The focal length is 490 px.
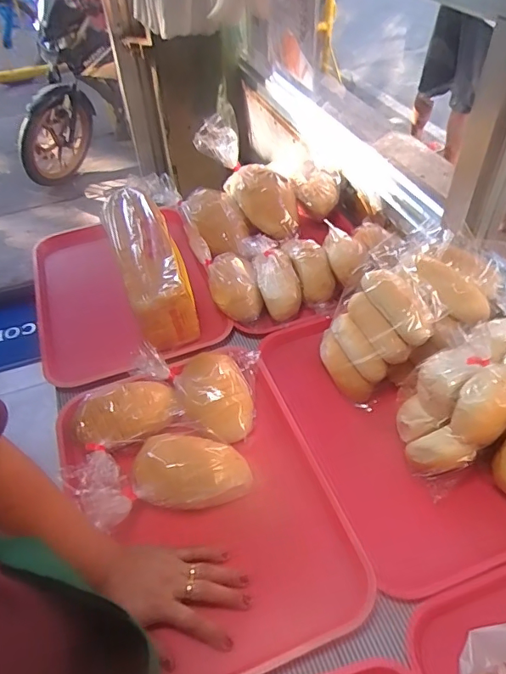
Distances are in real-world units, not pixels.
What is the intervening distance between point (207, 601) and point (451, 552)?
279 millimetres

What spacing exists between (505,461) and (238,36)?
3.907ft

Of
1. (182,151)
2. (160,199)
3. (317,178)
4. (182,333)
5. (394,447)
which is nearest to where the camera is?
(394,447)

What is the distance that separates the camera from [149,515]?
59.3 cm

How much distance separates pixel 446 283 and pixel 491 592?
360 mm

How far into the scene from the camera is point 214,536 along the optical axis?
0.570m

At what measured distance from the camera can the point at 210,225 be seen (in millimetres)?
888

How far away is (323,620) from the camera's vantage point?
1.604ft

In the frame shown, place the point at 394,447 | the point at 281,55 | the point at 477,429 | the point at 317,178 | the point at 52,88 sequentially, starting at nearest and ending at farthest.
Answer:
the point at 477,429
the point at 394,447
the point at 317,178
the point at 281,55
the point at 52,88

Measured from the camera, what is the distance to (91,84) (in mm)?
2257

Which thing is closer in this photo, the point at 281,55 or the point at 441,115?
the point at 281,55

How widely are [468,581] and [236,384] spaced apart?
1.126 ft

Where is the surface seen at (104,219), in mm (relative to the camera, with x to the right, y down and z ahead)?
(-272, -214, 885)

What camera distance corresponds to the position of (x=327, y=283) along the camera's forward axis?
771mm

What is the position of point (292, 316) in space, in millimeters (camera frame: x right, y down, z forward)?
(63, -33, 779)

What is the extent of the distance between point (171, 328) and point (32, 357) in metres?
1.127

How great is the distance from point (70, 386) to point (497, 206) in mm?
653

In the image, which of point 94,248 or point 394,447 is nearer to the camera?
point 394,447

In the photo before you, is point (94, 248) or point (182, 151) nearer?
point (94, 248)

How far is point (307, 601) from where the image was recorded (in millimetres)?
508

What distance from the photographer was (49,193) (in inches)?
95.44

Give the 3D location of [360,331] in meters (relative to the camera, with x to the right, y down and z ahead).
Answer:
(0.146, -0.007, 0.659)

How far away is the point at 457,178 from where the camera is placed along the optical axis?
669mm
